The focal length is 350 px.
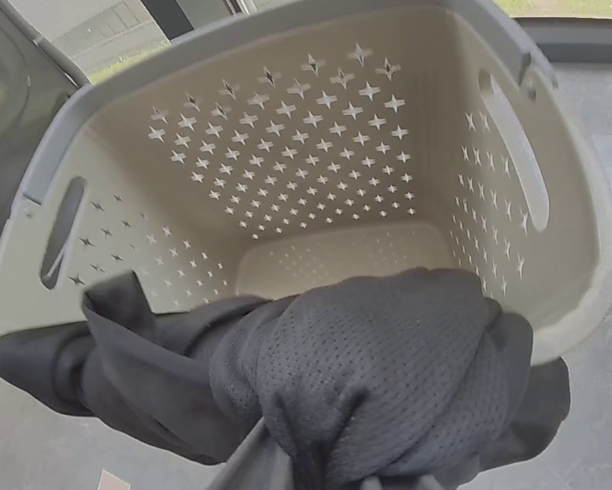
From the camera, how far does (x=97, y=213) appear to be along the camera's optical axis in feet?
1.117

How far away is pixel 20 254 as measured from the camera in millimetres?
253

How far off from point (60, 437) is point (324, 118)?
2.461 ft

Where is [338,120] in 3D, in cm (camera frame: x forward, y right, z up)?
(32.7, 3.2, 12.3)

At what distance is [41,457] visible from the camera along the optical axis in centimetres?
54.7

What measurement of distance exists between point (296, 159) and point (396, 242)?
0.187 m

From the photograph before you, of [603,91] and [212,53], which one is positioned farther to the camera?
[603,91]

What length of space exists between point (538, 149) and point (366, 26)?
0.158m

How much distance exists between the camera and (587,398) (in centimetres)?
33.7

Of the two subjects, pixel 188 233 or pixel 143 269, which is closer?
pixel 143 269

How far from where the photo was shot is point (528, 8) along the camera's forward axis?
51.4cm

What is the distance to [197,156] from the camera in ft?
1.253

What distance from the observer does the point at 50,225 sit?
286mm

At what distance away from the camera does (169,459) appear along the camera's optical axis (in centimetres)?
47.4

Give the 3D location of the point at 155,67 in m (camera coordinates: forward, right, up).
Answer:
(0.279, -0.139, 0.161)

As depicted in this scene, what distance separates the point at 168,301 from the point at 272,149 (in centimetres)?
22.7

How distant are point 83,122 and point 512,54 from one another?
1.251ft

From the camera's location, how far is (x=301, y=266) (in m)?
0.504

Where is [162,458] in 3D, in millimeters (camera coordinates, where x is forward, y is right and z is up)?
(479, -226, -339)

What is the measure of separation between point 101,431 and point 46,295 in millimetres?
412

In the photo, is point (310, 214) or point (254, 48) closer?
point (254, 48)

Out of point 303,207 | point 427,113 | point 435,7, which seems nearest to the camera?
point 435,7

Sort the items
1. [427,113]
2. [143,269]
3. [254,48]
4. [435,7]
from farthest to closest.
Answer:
[143,269] → [427,113] → [254,48] → [435,7]
